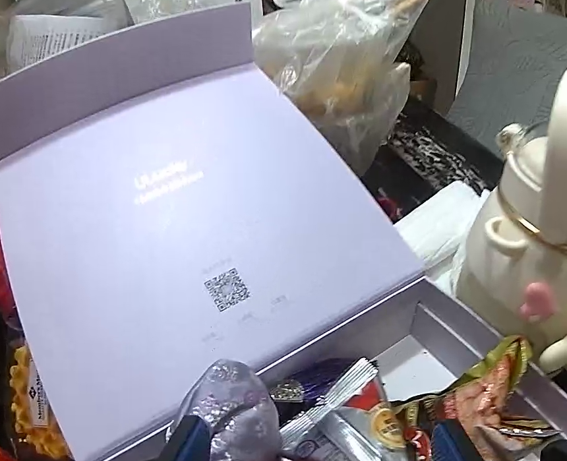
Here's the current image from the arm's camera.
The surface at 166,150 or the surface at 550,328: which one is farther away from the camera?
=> The surface at 166,150 is more distant.
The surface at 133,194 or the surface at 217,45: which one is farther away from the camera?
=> The surface at 217,45 is more distant.
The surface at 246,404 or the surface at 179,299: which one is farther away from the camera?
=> The surface at 179,299 is more distant.
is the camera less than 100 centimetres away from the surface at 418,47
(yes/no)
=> no
